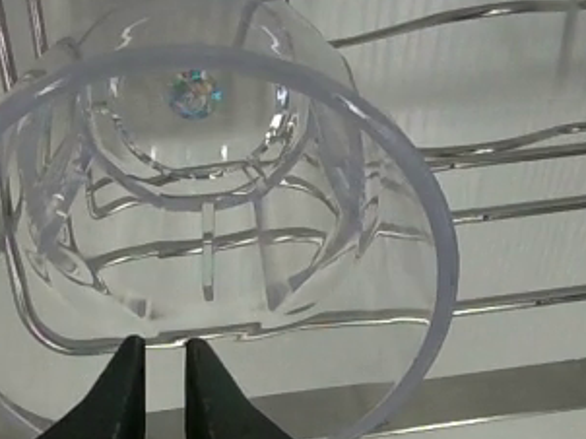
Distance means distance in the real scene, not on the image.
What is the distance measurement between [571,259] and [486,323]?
0.124 feet

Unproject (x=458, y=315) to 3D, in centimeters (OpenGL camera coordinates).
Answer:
(6.0, -3.6, -29.2)

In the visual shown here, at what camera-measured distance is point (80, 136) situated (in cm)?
21.9

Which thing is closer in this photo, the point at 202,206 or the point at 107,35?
the point at 107,35

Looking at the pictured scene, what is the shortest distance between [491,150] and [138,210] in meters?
0.118

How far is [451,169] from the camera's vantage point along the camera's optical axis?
0.263 meters

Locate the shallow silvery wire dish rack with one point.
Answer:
(565, 379)

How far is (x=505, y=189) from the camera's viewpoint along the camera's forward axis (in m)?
0.272

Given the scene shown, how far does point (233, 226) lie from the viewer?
0.794 ft

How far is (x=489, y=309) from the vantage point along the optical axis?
293 millimetres

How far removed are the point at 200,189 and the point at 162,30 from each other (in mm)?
51

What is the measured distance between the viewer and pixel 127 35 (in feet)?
0.693

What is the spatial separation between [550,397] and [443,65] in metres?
0.153

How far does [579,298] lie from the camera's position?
301 millimetres

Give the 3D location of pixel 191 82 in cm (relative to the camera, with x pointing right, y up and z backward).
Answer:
(-3.0, 4.0, -22.3)

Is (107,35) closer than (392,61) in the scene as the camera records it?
Yes

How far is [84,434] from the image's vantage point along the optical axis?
0.296ft

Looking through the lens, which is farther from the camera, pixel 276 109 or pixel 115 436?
pixel 276 109
